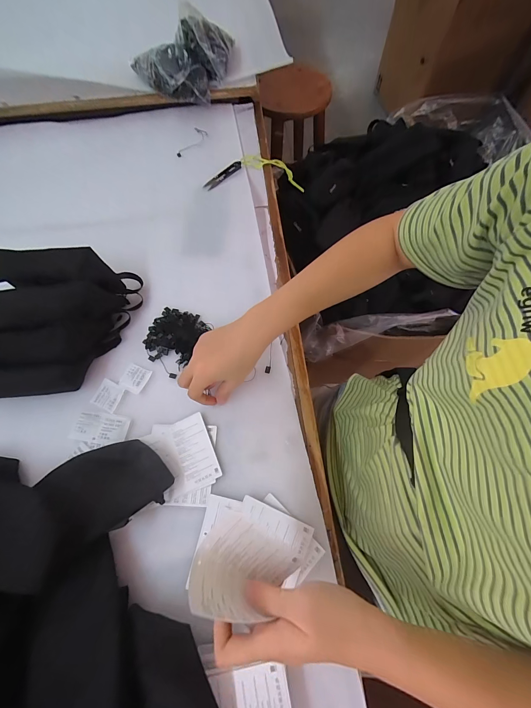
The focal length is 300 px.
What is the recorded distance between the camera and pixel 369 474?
0.353 metres

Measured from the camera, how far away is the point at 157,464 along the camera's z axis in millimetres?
375

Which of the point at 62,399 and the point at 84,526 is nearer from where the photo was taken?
the point at 84,526

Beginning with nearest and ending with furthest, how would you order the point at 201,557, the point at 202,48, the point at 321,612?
the point at 321,612, the point at 201,557, the point at 202,48

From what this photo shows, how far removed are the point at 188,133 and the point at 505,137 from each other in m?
0.839

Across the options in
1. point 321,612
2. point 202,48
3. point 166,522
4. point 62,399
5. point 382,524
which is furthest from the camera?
point 202,48

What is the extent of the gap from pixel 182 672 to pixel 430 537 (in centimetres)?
25.8

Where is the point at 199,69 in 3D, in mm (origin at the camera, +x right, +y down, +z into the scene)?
(-137, -588, 621)

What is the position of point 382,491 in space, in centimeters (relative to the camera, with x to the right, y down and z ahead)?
(13.0, 15.2, 33.4)

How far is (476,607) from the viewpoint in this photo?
232 mm

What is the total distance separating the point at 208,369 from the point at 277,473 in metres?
0.160

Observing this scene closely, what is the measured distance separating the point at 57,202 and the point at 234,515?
2.246 ft

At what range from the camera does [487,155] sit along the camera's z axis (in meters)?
0.858

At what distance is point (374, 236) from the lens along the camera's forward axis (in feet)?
1.178

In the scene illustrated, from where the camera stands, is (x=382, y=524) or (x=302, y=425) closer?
(x=382, y=524)

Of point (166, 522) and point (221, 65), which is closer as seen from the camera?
point (166, 522)

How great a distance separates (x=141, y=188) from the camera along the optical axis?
61.8 cm

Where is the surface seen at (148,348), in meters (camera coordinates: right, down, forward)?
(-0.181, -0.008, 0.462)

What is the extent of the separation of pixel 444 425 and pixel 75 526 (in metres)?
0.399

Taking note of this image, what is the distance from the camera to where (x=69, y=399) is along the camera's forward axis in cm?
43.2

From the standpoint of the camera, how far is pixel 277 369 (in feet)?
1.449

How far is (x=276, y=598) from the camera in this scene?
23.4 cm

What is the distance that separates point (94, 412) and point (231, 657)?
1.071ft
